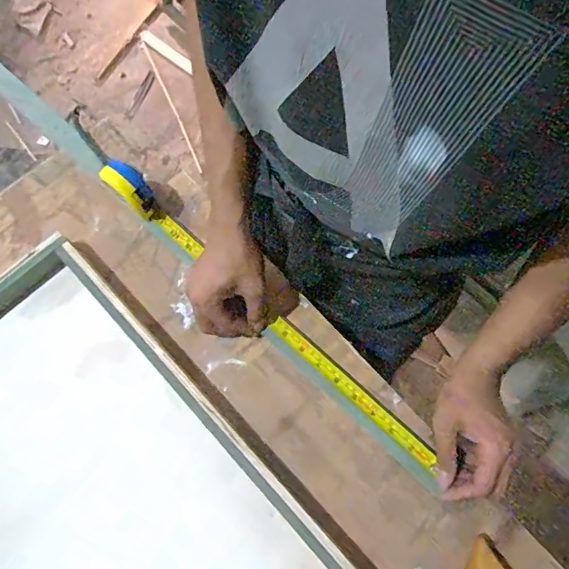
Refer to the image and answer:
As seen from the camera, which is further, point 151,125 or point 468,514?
point 151,125

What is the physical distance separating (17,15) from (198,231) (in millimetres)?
1868

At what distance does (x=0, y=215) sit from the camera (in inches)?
22.11

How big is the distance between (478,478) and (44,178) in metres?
0.611

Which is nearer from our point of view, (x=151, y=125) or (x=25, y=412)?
(x=25, y=412)

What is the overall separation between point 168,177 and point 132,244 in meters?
0.099

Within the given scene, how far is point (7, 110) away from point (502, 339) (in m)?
1.900

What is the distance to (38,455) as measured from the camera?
1.656ft

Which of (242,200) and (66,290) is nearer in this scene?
(242,200)

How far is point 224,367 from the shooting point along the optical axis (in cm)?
50.0

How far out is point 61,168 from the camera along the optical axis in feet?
1.910

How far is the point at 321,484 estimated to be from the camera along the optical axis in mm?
464

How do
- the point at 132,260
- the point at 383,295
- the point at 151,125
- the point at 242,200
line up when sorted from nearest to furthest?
1. the point at 242,200
2. the point at 383,295
3. the point at 132,260
4. the point at 151,125

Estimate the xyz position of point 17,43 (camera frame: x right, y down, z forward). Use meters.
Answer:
(-1.046, -0.944, 1.744)

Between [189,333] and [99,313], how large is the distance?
0.107m

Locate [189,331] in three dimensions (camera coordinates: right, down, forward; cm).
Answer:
(-11.0, 5.4, 51.5)

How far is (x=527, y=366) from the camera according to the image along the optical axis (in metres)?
0.423

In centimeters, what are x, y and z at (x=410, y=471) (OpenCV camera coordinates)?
(13.0, 19.3, 45.9)

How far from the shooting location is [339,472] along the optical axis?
0.469 meters

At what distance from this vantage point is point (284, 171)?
373mm

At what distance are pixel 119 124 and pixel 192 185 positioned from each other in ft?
4.074

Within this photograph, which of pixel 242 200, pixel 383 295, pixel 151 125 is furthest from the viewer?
pixel 151 125

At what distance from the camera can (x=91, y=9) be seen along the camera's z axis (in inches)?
71.59
